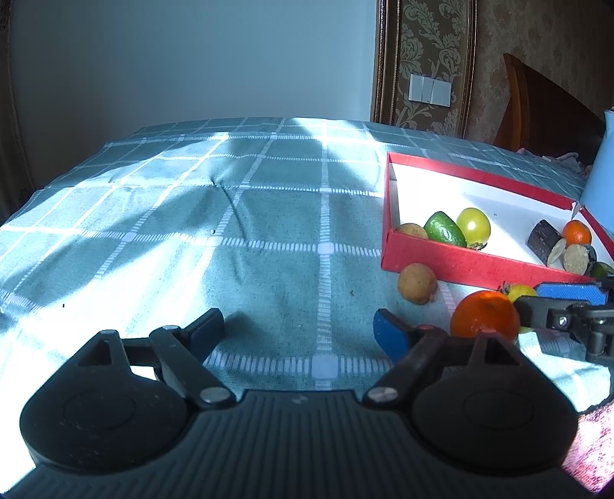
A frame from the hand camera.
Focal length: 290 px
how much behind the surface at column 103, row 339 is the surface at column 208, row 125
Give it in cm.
Depth difference is 49.5 cm.
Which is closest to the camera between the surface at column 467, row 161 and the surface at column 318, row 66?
I'd say the surface at column 467, row 161.
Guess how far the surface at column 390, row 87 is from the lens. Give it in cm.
The depth is 74.4 cm.
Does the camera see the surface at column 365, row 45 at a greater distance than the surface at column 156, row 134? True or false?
true
